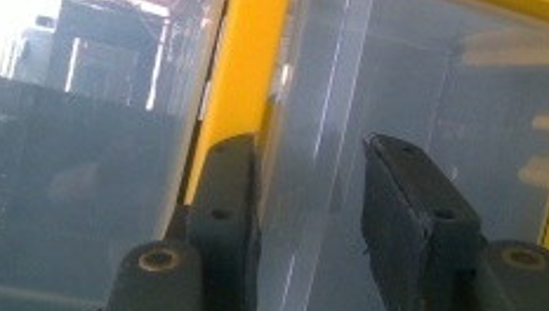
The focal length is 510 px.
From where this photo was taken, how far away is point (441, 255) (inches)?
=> 2.8 inches.
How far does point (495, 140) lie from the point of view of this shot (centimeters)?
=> 12.2 centimeters.
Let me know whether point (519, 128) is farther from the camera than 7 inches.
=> No.
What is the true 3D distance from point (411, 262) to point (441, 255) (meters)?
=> 0.005 meters.
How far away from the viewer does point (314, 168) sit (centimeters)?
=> 9.6 centimeters.
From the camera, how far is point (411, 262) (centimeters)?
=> 7.5 centimeters.
